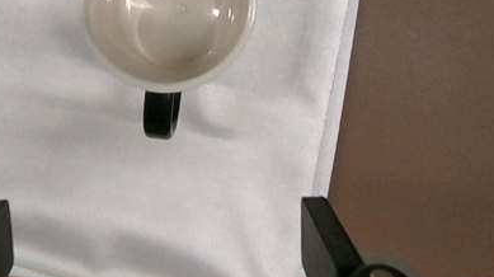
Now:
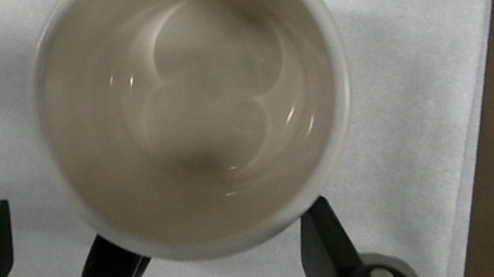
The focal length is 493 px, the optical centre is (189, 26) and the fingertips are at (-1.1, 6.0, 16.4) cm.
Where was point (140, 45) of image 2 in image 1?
out of view
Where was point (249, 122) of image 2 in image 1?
[203, 28]
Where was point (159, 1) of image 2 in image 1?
out of view
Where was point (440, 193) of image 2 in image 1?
[324, 61]
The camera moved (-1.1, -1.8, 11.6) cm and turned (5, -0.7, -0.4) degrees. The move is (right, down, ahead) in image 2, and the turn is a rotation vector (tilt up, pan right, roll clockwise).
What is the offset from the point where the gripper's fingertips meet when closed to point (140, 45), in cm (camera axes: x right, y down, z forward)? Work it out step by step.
Match in image 1: out of view, so can't triangulate
Estimated depth ≈ 22.0 cm
Right of the camera = (x − centre x) × depth ÷ focal length = (140 − 189) × 22.0 ÷ 493 = -2.2 cm
Down from the camera = (y − centre y) × depth ÷ focal length = (45 − 26) × 22.0 ÷ 493 = 0.8 cm
Offset = (right, down, depth) − fingertips = (-2.2, 0.8, 22.0) − (-1.1, 6.0, 16.4) = (-1.1, -5.2, 5.6) cm
Between the fingers? no
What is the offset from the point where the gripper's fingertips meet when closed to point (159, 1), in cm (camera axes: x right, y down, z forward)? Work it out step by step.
Match in image 1: out of view, so can't triangulate
Estimated depth ≈ 21.7 cm
Right of the camera = (x − centre x) × depth ÷ focal length = (159 − 189) × 21.7 ÷ 493 = -1.3 cm
Down from the camera = (y − centre y) × depth ÷ focal length = (1 − 26) × 21.7 ÷ 493 = -1.1 cm
Offset = (right, down, depth) − fingertips = (-1.3, -1.1, 21.7) − (-1.1, 6.0, 16.4) = (-0.2, -7.1, 5.3) cm
Between the fingers? no
